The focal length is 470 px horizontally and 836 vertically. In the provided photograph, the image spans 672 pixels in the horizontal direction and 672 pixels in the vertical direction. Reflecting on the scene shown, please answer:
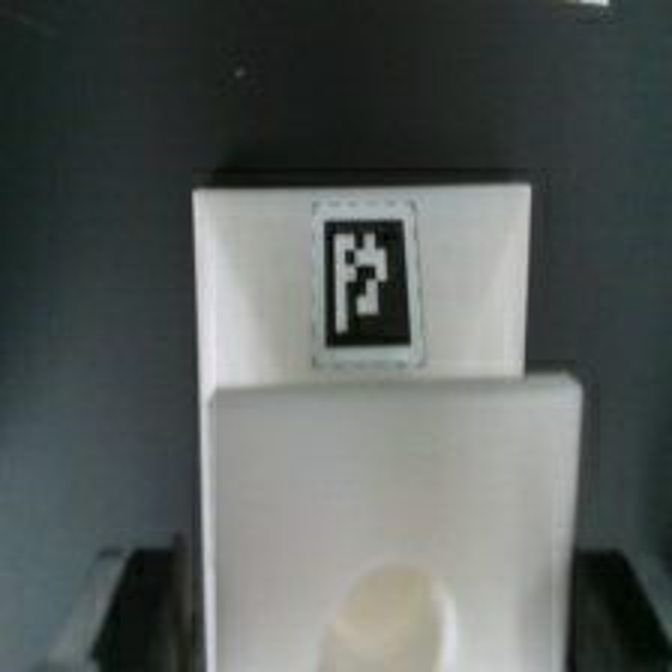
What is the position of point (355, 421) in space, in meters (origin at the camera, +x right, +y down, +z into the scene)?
(0.002, 0.008, 0.071)

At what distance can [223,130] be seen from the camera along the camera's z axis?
0.13 m

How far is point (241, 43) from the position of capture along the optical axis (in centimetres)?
12.4

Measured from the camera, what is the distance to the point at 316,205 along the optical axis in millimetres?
113

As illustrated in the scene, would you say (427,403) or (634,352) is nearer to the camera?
(427,403)

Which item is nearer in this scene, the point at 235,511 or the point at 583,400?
the point at 235,511

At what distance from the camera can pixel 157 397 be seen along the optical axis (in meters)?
0.13

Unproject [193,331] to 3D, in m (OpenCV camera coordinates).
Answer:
(-0.041, 0.000, 0.131)

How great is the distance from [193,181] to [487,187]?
7.7cm

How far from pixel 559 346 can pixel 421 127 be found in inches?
2.13

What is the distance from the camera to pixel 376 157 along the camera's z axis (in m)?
0.13

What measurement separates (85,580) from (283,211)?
87 millimetres

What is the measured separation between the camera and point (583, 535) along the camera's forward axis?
0.474 ft

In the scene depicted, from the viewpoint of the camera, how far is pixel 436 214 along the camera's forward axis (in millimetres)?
117

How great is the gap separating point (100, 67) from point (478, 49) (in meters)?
0.10

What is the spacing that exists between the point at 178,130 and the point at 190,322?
1.15 inches

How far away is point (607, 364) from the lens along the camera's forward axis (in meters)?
0.14

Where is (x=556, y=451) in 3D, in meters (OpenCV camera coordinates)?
(0.033, 0.010, 0.073)

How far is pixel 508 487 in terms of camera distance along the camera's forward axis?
2.89 inches

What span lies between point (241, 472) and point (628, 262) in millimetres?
119

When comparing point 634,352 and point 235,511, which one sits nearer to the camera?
point 235,511
